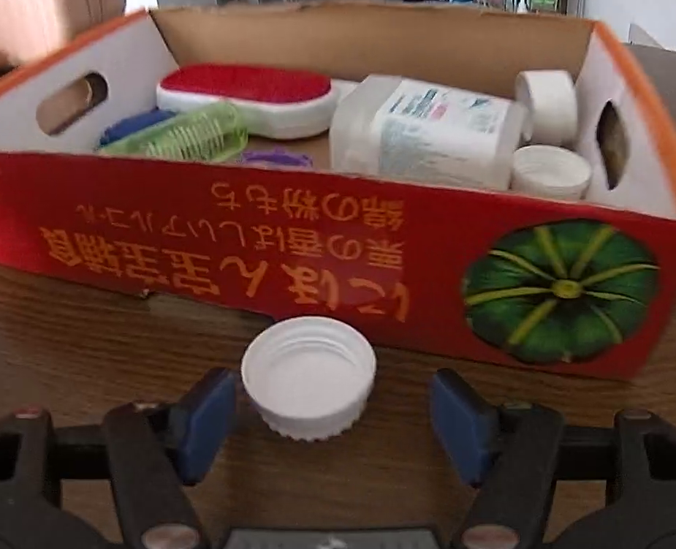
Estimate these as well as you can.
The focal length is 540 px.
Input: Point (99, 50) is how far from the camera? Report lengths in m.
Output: Estimated at 0.32m.
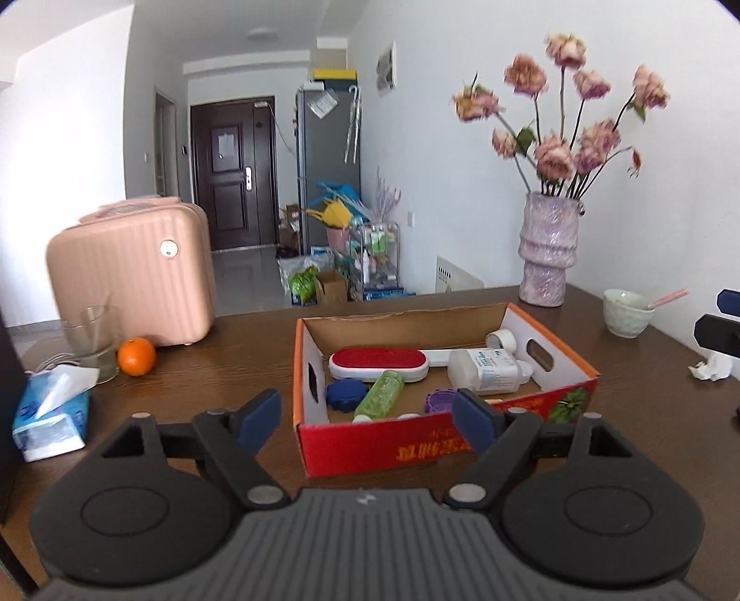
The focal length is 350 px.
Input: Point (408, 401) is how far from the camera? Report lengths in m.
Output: Estimated at 0.41m.
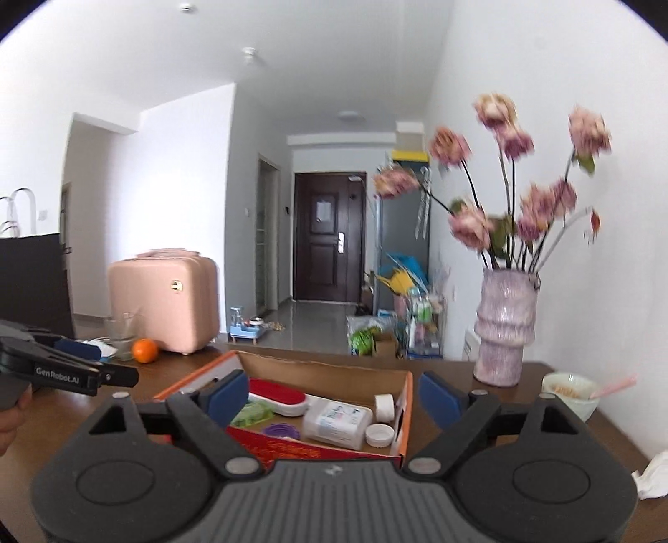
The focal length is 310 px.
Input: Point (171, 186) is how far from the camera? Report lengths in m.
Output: Estimated at 2.76m.
